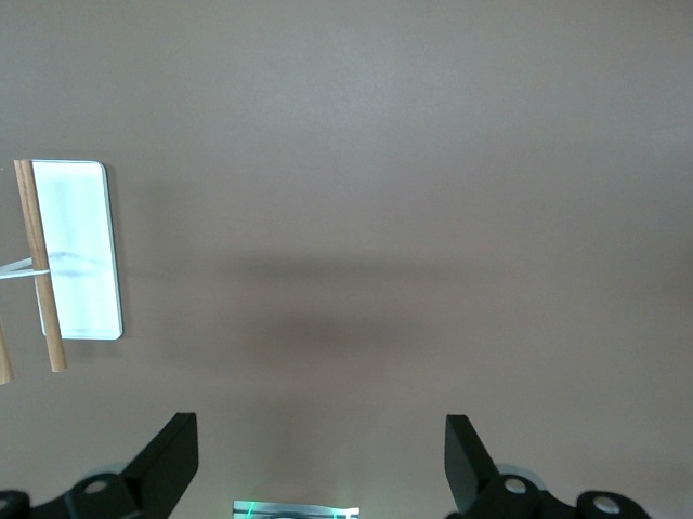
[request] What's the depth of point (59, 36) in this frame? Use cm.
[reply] Approximately 48.4 centimeters.
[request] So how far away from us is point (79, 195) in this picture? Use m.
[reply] Point (79, 195) sits about 0.525 meters away.
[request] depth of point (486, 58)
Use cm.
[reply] 48.7 centimeters, roughly.
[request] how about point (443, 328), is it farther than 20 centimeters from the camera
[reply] yep
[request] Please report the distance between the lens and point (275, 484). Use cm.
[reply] 64.1 centimeters or so.
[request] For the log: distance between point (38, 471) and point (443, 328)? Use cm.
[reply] Just about 64.9 centimeters.
